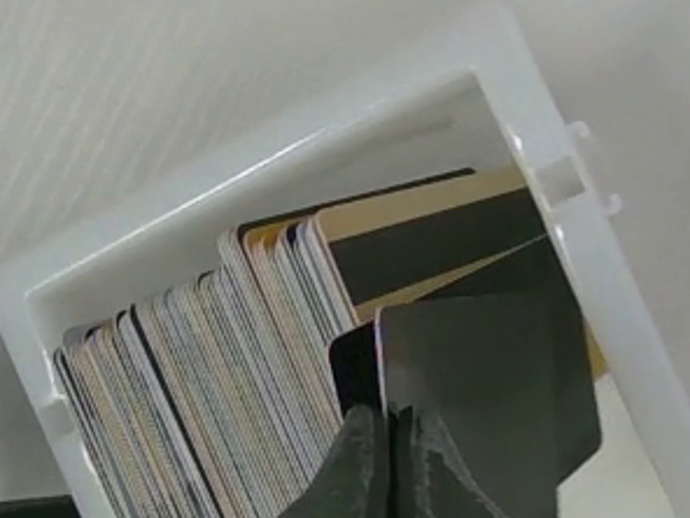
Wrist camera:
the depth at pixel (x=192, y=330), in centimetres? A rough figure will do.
Roughly 20 centimetres
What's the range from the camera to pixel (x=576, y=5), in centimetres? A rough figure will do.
Roughly 25 centimetres
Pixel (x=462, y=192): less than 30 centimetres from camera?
Yes
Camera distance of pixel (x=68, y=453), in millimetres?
Roughly 207 millimetres
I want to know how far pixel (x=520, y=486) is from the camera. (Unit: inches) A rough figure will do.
Roughly 8 inches
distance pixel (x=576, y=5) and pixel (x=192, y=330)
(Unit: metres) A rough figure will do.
Roughly 0.13 metres
